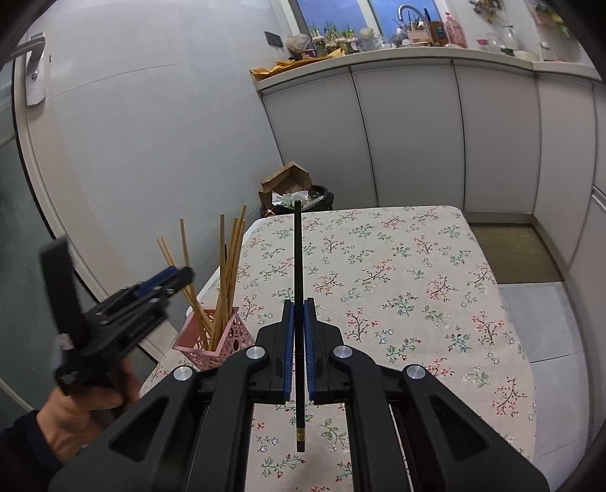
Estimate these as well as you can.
the basket at (x=224, y=341) depth from viewpoint (meters):
0.246
farther-by the spot at (x=241, y=186) vs the spot at (x=409, y=268) (meters):
0.405
viewer distance to the spot at (x=281, y=240) (meters):
0.577
further back: the spot at (x=328, y=239) or the spot at (x=470, y=256):
spot at (x=328, y=239)
estimated depth of the spot at (x=254, y=59) (meters):
0.781
distance between the spot at (x=241, y=186) and the basket at (x=224, y=341) (meters):
0.648
straight-line distance the spot at (x=470, y=256) to the spot at (x=409, y=268) (meters):
0.128
dist the spot at (x=426, y=94) to the spot at (x=254, y=59) (meters):
0.744
